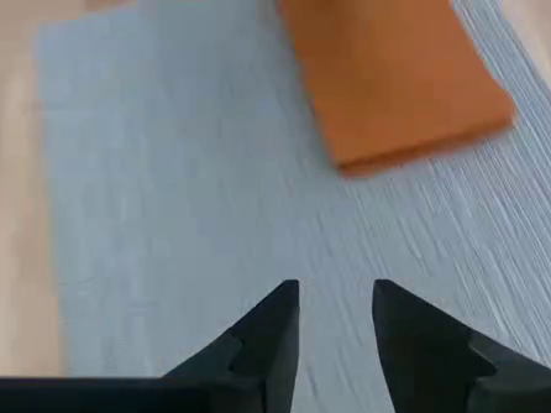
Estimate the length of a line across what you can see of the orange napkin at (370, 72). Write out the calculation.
True span ~ 11.8 cm
Edges: (310, 92), (470, 40)
Span in the image = sqrt((470 - 310)**2 + (92 - 40)**2) = 168 px
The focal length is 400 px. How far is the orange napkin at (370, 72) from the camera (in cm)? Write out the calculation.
Depth = focal length * true span / span in the image = 400 * 11.8 / 168 = 28.1 cm
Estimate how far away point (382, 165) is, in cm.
27.1
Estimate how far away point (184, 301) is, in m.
0.25
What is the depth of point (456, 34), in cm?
28.1
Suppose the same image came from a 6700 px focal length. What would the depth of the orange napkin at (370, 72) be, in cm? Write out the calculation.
Depth = focal length * true span / span in the image = 6700 * 11.8 / 168 = 470.6 cm
